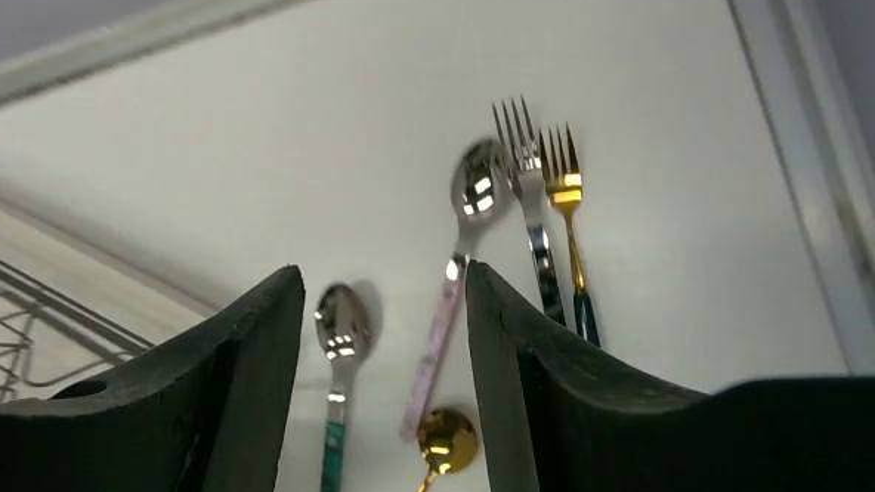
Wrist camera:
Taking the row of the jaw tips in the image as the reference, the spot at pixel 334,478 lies below it.
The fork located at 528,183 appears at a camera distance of 39.0 cm.
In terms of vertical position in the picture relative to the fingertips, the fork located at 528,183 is further up.
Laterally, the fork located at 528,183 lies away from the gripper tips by 8.8 cm right.
